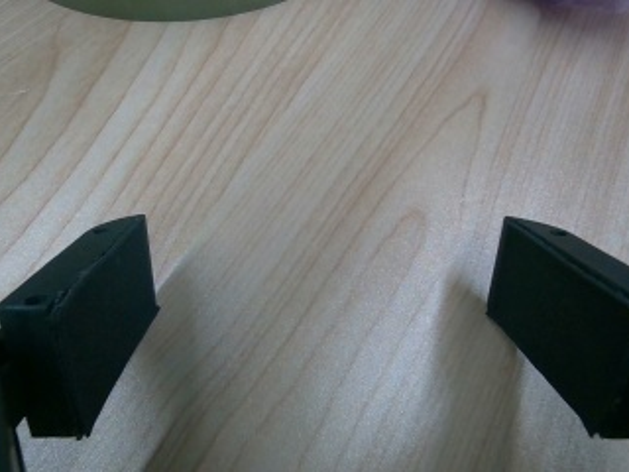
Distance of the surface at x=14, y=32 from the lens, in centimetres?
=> 13.6 cm
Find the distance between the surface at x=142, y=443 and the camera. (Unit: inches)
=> 3.4 in
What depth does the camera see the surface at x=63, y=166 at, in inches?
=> 4.5 in
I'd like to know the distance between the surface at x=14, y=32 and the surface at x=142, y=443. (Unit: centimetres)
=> 13.8 cm
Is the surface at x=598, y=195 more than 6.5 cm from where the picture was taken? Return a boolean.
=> true
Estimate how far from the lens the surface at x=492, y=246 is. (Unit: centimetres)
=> 11.1 cm
